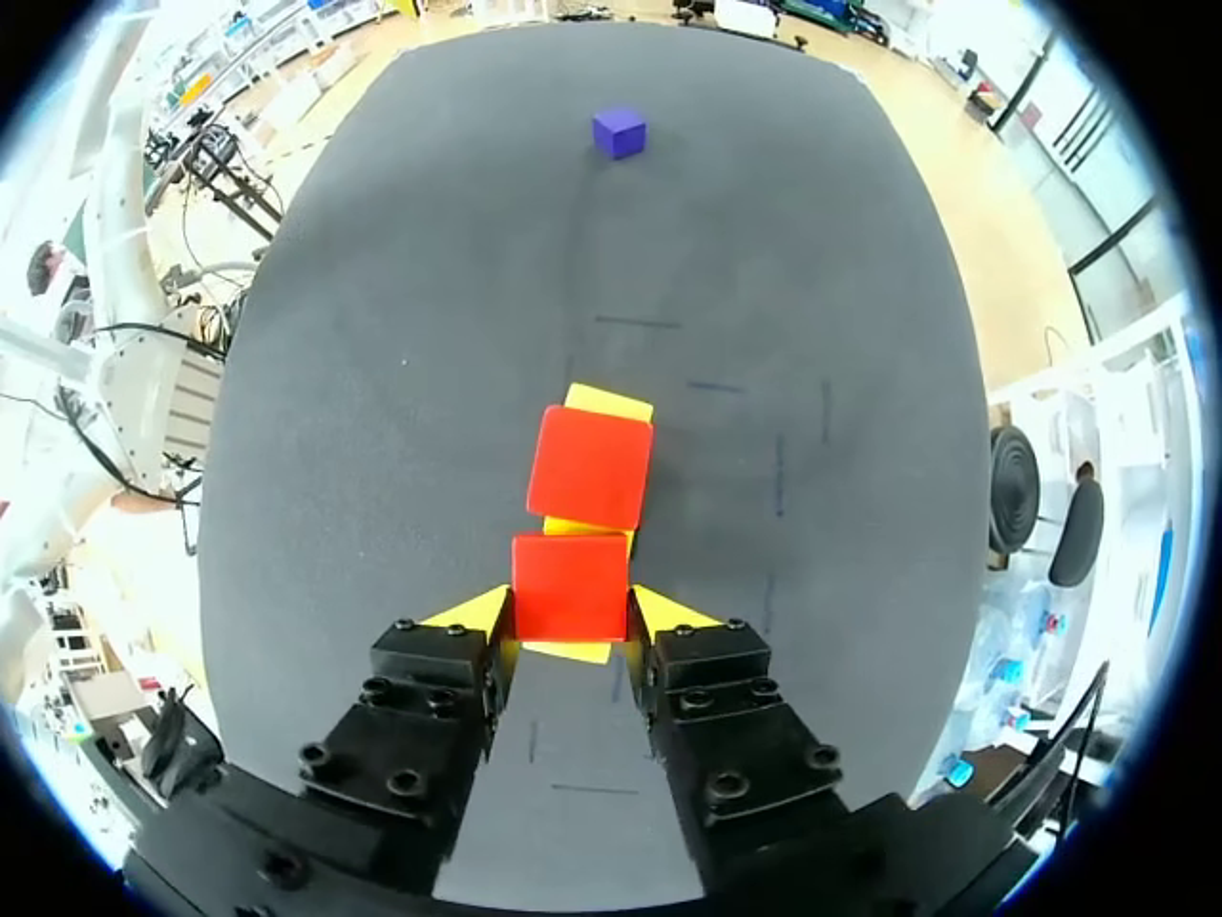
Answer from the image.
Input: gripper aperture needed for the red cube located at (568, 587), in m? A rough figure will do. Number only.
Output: 0.03
